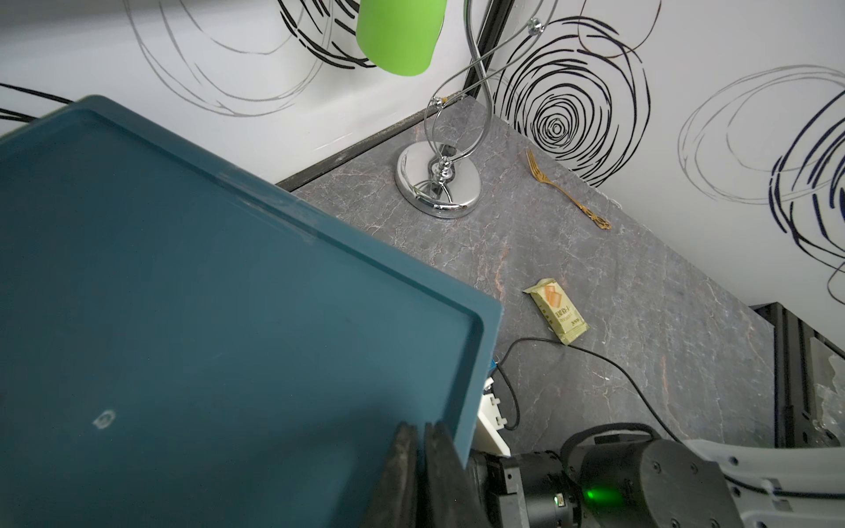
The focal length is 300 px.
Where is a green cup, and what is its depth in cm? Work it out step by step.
Position in the image: (398, 36)
Edges: (356, 38), (438, 38)
Span in the image = 438 - 356 = 82 px
True span ~ 8.2 cm
Depth = focal length * true span / span in the image = 300 * 8.2 / 82 = 30.0 cm
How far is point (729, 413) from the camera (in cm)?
41.3
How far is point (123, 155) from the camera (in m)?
0.13
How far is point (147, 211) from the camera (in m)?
0.12
